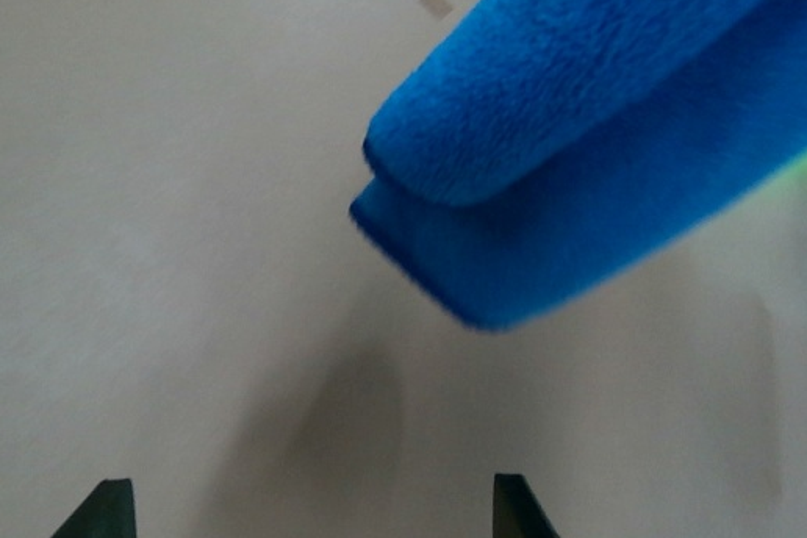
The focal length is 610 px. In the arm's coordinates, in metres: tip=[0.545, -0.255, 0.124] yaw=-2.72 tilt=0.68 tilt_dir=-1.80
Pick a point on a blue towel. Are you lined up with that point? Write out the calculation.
Blue towel: at (657, 57)
Spot straight below the gripper: (205, 513)
Gap right in the image: about 0.068 m
Gap up in the image: about 0.107 m
Image right, in the arm's axes = (cos(yaw), sin(yaw)) = (cos(-2.72), sin(-2.72)) = (-0.912, -0.409)
Image up, in the arm's axes = (-sin(yaw), cos(yaw)) = (0.409, -0.912)
Move = gap right * image right + gap up * image up = 0.068 * (-0.912, -0.409) + 0.107 * (0.409, -0.912) = (-0.018, -0.125) m
Goal = tip + move = (0.545, -0.255) + (-0.018, -0.125) = (0.527, -0.380) m
Distance to move = sqrt((-0.018)^2 + (-0.125)^2) = 0.126 m
Lined up (within 0.02 m)? 0.126 >= 0.02, so no
